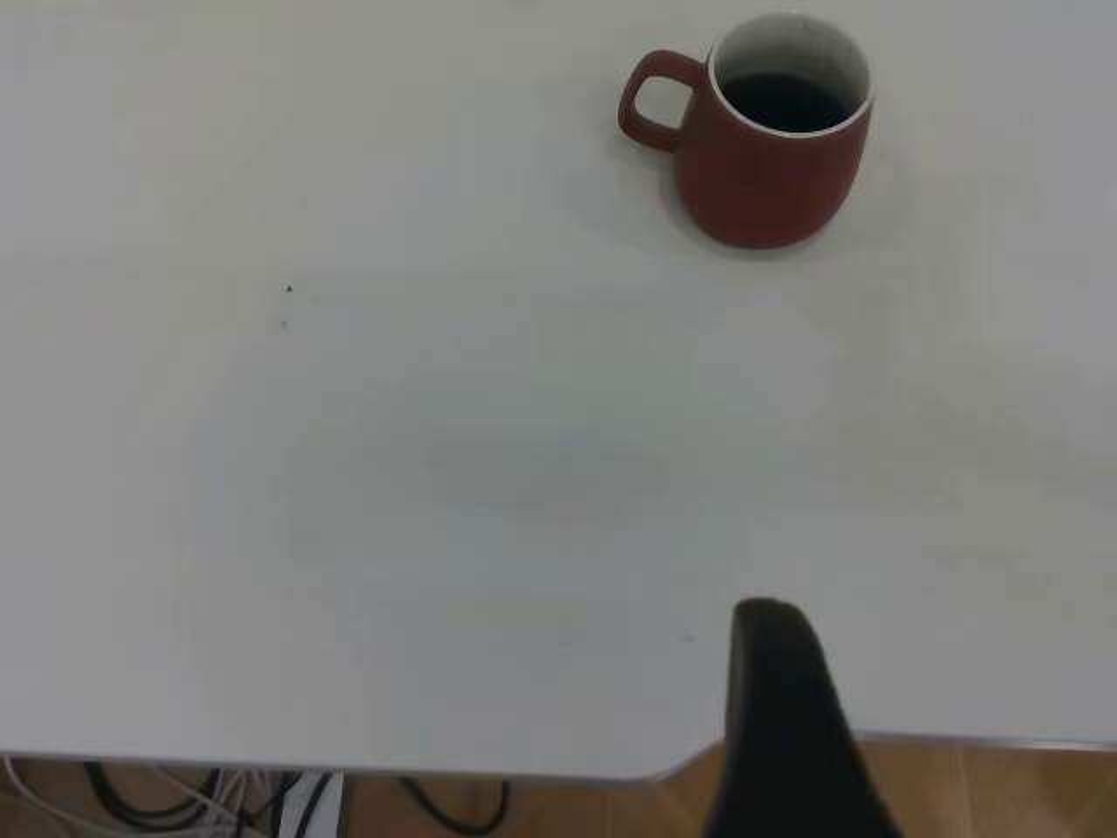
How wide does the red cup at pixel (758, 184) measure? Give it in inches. 4.2 in or so.
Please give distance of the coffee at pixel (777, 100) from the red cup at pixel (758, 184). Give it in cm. Best guess: 5.7 cm.
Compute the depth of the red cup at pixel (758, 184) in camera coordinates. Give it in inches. 20.1 in.
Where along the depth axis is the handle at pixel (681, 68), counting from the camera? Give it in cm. I'd say 53.0 cm.
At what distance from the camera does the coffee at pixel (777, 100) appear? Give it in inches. It's 21.2 in away.
